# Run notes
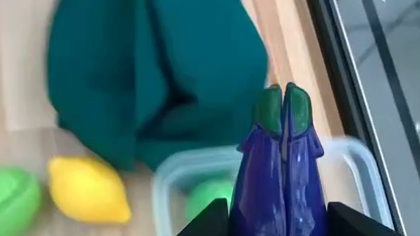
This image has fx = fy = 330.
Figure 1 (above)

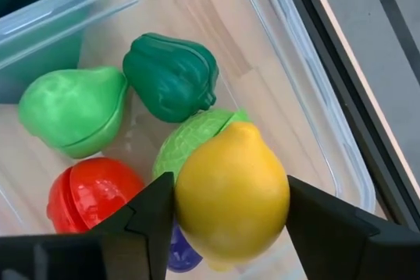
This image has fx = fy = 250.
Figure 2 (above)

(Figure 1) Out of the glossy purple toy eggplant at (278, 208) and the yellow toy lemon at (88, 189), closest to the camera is the glossy purple toy eggplant.
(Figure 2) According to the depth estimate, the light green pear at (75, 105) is 0.13 meters from the camera.
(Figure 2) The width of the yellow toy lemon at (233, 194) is 0.05 meters.
